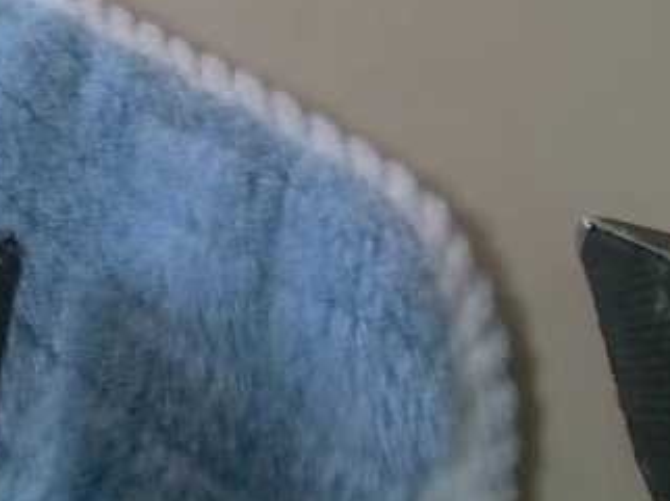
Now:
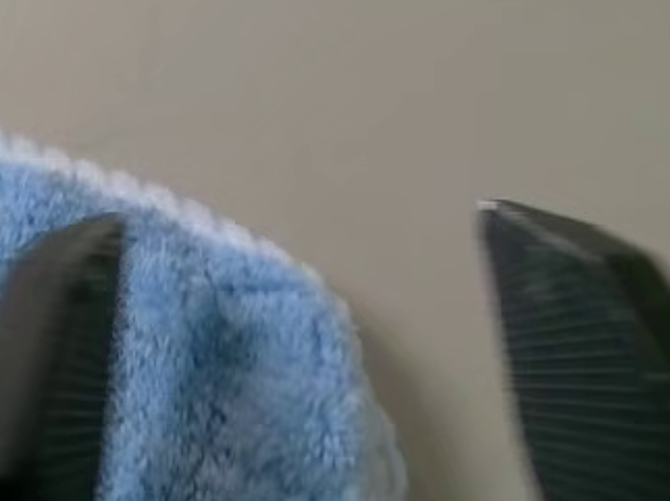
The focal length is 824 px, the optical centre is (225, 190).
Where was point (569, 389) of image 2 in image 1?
on the gripper
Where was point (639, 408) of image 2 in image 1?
on the gripper
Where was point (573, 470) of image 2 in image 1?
on the gripper
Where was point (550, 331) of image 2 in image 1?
on the gripper
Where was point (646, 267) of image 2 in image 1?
on the gripper
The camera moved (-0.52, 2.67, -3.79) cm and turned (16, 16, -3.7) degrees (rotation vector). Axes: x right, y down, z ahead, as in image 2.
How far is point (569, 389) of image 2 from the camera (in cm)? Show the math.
Match in image 1: it moves with the camera, so can't triangulate
Estimated depth: about 7.9 cm
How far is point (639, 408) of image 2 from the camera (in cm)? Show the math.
Match in image 1: it moves with the camera, so can't triangulate
Estimated depth: about 6.8 cm
